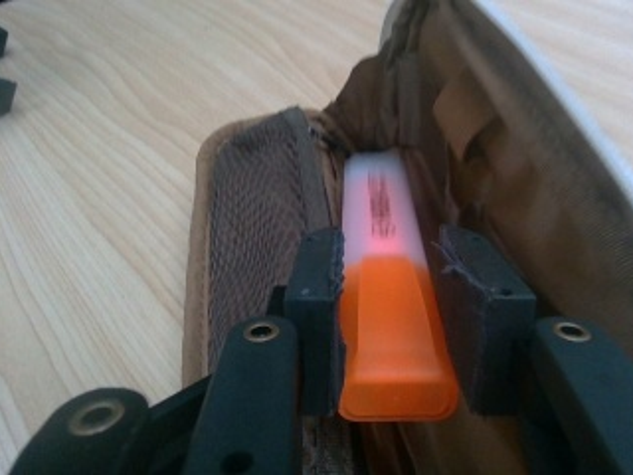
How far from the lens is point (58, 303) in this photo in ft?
0.691

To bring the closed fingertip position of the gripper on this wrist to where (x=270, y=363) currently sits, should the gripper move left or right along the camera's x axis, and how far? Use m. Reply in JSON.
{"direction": "left", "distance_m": 0.025}

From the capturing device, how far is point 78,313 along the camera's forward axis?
206 mm

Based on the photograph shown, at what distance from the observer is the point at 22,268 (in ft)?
0.741

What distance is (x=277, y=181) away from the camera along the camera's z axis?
0.546 feet

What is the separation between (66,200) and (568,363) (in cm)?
26.3

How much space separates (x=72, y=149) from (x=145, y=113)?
1.94 inches

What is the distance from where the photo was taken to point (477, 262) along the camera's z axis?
3.26 inches

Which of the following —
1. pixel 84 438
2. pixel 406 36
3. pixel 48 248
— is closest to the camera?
pixel 84 438

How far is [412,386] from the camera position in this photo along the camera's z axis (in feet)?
0.255

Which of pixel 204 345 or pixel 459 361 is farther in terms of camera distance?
pixel 204 345

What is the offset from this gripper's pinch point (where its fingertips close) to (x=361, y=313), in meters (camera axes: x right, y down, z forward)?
(-0.009, 0.007, -0.022)

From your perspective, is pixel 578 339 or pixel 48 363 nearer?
pixel 578 339

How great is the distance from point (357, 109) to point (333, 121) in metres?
0.013

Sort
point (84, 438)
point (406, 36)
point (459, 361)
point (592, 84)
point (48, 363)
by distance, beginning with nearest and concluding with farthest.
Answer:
point (84, 438) → point (459, 361) → point (406, 36) → point (48, 363) → point (592, 84)

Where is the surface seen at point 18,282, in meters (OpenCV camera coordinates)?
(-0.144, 0.022, 0.220)

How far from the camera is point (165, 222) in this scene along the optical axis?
0.234 meters

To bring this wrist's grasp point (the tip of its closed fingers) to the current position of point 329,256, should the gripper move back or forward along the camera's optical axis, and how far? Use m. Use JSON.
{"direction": "back", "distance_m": 0.020}

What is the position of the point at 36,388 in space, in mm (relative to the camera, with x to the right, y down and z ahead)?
(-115, 63, 186)

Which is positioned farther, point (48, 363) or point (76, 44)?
point (76, 44)

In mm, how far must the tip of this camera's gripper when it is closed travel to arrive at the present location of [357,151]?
111

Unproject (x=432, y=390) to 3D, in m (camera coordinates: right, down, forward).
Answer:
(0.022, 0.029, 0.078)

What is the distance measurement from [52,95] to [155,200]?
144 millimetres

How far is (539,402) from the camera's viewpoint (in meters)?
0.068

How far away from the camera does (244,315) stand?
0.132 m

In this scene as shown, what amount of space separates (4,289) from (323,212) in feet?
0.565

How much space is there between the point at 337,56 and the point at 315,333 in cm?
27.9
